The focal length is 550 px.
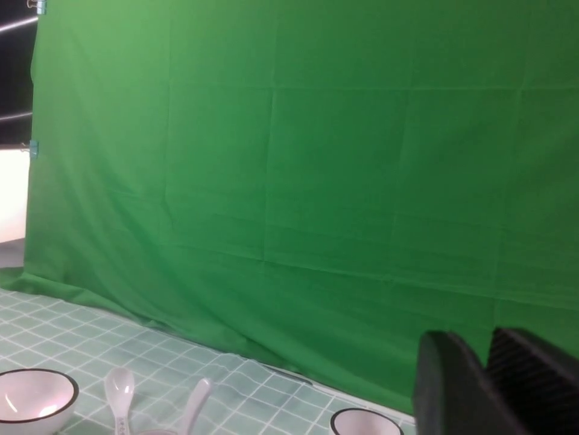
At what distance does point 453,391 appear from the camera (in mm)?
86

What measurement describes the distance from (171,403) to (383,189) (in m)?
0.400

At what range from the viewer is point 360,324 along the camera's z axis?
0.783 meters

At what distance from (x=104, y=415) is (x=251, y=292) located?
0.279 m

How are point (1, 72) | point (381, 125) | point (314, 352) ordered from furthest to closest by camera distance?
point (1, 72)
point (314, 352)
point (381, 125)

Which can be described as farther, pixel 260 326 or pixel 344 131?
pixel 260 326

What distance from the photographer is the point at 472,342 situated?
72.4 cm

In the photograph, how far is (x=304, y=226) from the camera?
802 millimetres

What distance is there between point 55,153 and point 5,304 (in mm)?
278

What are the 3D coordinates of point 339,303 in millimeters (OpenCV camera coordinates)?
(73, 125, 793)

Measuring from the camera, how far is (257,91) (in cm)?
81.2

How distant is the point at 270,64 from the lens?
31.45 inches

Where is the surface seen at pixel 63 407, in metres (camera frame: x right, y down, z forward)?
(-0.242, 0.204, 0.580)

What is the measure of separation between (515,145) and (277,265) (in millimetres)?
365

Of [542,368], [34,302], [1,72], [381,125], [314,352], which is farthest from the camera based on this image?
[1,72]

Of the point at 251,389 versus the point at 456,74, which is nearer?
the point at 456,74

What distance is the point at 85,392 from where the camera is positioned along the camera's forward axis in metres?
0.707

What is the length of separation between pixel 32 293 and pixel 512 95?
0.855 m

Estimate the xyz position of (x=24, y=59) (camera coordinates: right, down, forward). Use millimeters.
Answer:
(-535, -319, 1104)

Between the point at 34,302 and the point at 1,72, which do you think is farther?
the point at 1,72

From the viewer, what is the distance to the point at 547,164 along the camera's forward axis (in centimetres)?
67.4

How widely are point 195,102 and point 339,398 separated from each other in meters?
0.494

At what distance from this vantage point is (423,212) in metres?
0.735
